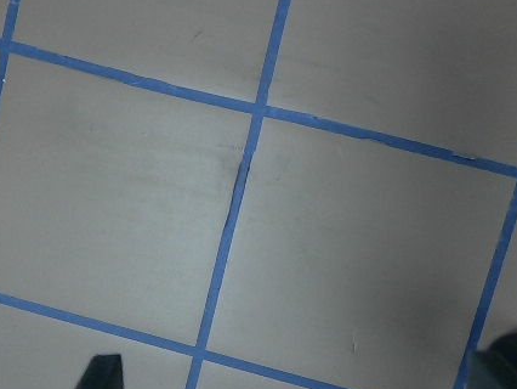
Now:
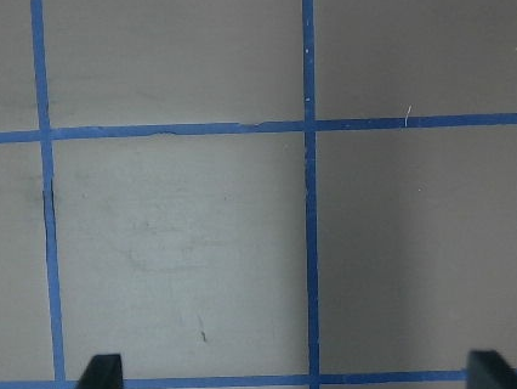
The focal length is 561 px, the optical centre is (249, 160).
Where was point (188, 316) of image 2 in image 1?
[343, 324]
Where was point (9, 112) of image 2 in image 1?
[230, 77]
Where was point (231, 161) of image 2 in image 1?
[434, 186]
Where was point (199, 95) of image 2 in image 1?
[424, 113]
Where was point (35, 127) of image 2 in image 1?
[252, 99]
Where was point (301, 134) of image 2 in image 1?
[513, 180]
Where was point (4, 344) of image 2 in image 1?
[156, 298]
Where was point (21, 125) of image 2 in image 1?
[238, 93]
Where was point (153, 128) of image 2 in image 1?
[367, 132]
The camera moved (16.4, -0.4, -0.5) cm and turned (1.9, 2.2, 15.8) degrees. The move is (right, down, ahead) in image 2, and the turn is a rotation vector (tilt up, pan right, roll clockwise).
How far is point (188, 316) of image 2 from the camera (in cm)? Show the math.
Match in image 1: (343, 324)
Lens distortion: small
With the camera's turn undone = (343, 324) rotated by (-1.9, -2.2, -15.8) degrees = (366, 314)
Shift in x = 366 - 188 = 178 px
Pixels from centre = 366 - 249 = 117 px
Depth = (focal length · move right - pixels from centre · move ahead) / shift = (561 · 16.4 - 117 · (-0.5)) / 178 = (9200.4 - (-58.5)) / 178 = 9258.9 / 178 = 52.0 cm
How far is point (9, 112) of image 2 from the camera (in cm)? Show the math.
Match in image 1: (230, 77)
Lens distortion: small
With the camera's turn undone = (230, 77) rotated by (-1.9, -2.2, -15.8) degrees = (189, 107)
Shift in x = 189 - 9 = 180 px
Pixels from centre = 189 - 249 = -60 px
Depth = (focal length · move right - pixels from centre · move ahead) / shift = (561 · 16.4 - (-60) · (-0.5)) / 180 = (9200.4 - 30) / 180 = 9170.4 / 180 = 50.9 cm
